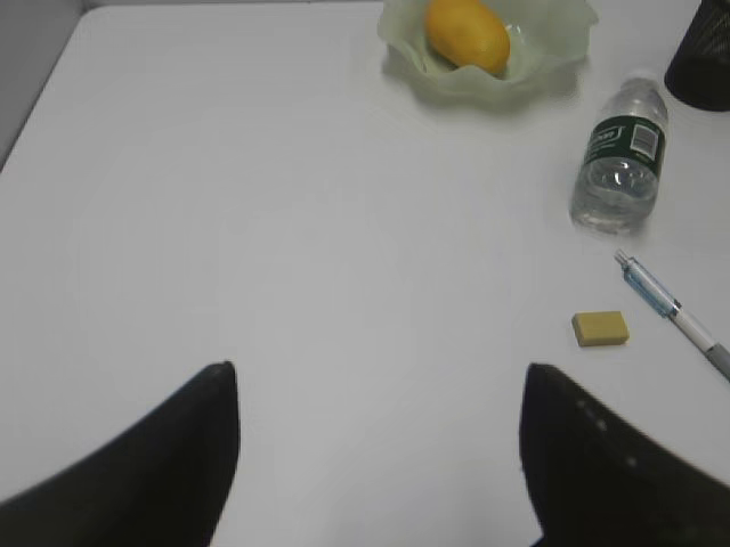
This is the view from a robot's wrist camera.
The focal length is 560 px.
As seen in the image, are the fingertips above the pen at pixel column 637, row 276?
No.
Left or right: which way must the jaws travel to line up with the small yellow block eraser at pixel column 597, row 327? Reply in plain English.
To bring the tool in line with the small yellow block eraser at pixel column 597, row 327, nudge it right.
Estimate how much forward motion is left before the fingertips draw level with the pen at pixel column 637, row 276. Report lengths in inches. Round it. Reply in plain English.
For the fingertips to be even with the pen at pixel column 637, row 276, the arm must advance 11in.
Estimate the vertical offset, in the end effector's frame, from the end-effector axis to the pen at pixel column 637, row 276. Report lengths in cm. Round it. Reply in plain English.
The gripper's vertical error to the pen at pixel column 637, row 276, expressed in its own frame, is 9cm down.
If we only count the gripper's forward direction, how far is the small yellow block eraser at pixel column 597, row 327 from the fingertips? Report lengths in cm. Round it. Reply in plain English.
The small yellow block eraser at pixel column 597, row 327 lies ahead of the gripper tips, along the gripper axis, by 24cm.
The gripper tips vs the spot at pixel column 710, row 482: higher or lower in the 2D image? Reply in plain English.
In the 2D image, the gripper tips appear higher than the spot at pixel column 710, row 482.
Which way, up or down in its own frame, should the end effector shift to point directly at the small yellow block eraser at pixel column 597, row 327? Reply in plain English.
For pointing at the small yellow block eraser at pixel column 597, row 327, the required vertical shift in the gripper frame is down.
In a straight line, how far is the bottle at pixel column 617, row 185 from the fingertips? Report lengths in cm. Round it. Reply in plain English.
Measured at the fingertips, my distance to the bottle at pixel column 617, row 185 is 36cm.
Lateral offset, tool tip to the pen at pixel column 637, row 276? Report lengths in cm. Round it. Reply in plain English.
Seen from the wrist camera, the pen at pixel column 637, row 276 is offset from the fingertips by 20cm to the right.
